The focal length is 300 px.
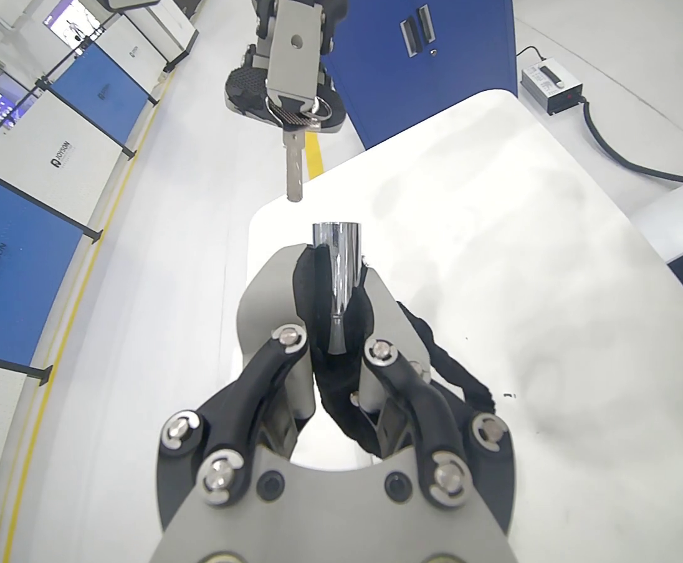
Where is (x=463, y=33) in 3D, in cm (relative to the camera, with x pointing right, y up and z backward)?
(39.5, 79.8, -91.0)

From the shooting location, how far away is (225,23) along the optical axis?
452.4 cm

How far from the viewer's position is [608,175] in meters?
0.95

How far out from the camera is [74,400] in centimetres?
181.8

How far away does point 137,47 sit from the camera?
13.309 ft

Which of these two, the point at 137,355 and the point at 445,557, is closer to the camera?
the point at 445,557

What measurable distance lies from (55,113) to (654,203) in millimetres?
4529

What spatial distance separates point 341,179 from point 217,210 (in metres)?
1.64

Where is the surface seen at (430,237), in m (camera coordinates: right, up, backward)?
(0.139, 0.069, -0.469)

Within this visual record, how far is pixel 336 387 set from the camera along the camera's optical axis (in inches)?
4.49

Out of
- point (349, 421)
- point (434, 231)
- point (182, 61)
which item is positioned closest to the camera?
point (349, 421)

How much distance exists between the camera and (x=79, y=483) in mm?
1477

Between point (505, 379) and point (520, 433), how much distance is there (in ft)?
0.18

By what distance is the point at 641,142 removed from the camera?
932 millimetres

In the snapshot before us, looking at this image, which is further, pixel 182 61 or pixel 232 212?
pixel 182 61

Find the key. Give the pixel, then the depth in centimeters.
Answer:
[293, 167], 13.4 centimeters

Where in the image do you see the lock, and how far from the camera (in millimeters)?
[338,279], 116 millimeters

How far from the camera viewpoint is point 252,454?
64 millimetres

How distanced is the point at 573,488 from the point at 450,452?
1.059 ft
